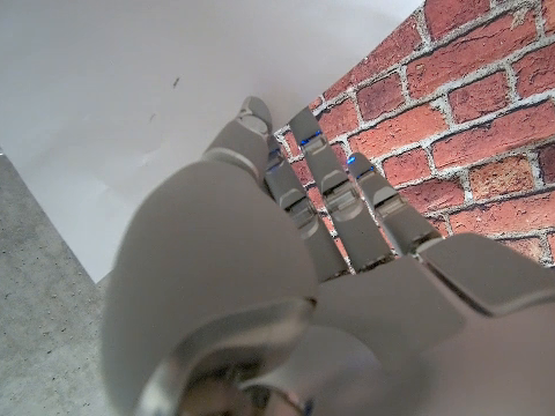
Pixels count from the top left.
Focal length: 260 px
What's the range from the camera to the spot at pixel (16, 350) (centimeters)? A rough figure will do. 74 cm
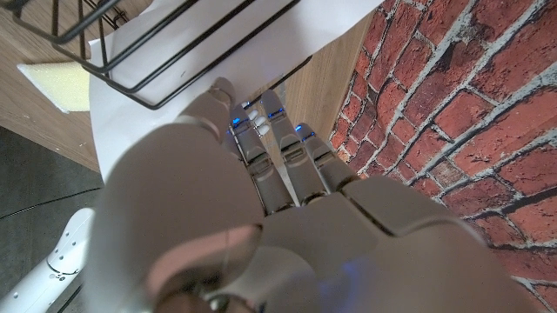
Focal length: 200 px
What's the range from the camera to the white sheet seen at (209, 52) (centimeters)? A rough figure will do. 14 cm
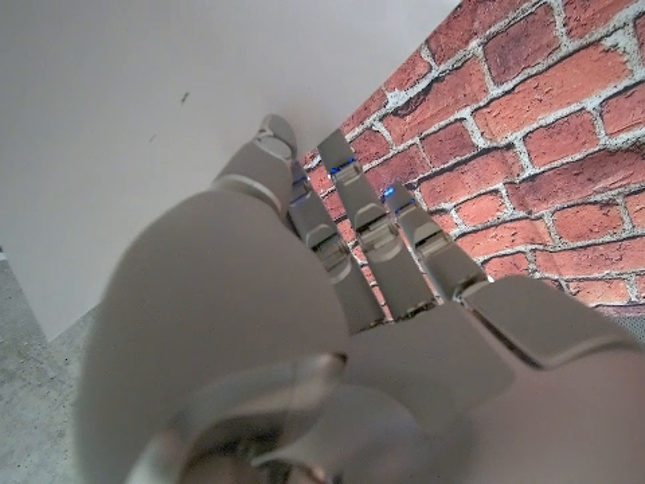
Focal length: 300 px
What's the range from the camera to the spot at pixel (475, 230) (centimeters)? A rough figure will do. 56 cm
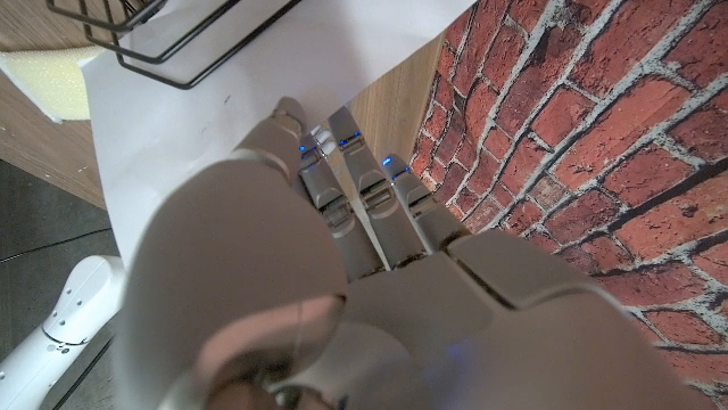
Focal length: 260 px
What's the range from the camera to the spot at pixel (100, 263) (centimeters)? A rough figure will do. 37 cm
